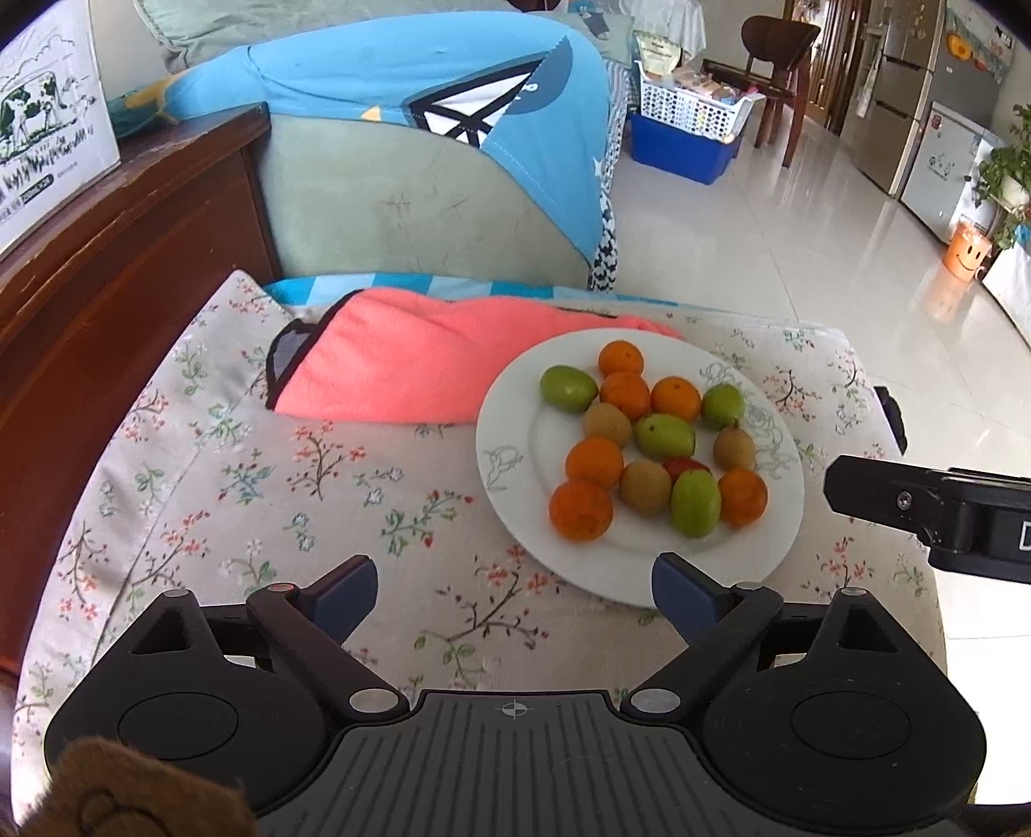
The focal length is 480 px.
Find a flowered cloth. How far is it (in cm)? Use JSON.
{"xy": [216, 495], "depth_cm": 26.2}
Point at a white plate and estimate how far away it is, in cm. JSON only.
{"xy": [524, 440], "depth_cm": 28.0}
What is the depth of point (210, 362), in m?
0.311
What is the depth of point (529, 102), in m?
0.294
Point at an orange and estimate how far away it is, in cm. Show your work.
Location: (581, 510)
Edge pixels: (548, 510), (613, 510)
Size in pixels = 613 − 548 = 65 px
True size ≈ 3.3 cm
Distance from the camera = focal length × true size ÷ size in pixels = 480 × 3.3 ÷ 65 = 24.4 cm
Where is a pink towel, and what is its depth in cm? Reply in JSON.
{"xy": [395, 355], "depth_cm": 30.5}
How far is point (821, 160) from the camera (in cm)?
213.8
